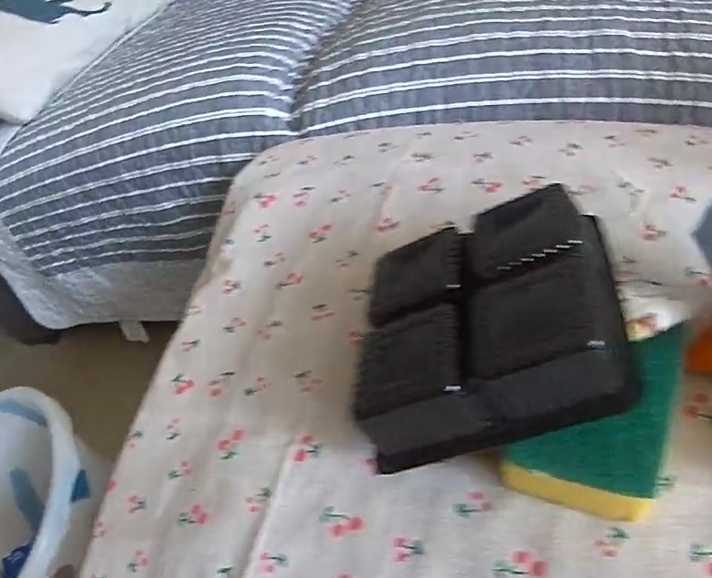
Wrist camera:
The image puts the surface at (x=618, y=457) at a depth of 7.1 in.
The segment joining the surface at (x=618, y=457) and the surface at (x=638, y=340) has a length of 2.0 in.
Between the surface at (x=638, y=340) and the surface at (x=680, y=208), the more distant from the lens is the surface at (x=680, y=208).
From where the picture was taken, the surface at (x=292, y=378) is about 11.3 in away.
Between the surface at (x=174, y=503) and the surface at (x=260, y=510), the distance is 2.2 in.
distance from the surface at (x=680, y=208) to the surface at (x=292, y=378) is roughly 9.6 in
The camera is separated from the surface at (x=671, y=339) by 8.1 in.
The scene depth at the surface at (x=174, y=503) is 10.4 in.
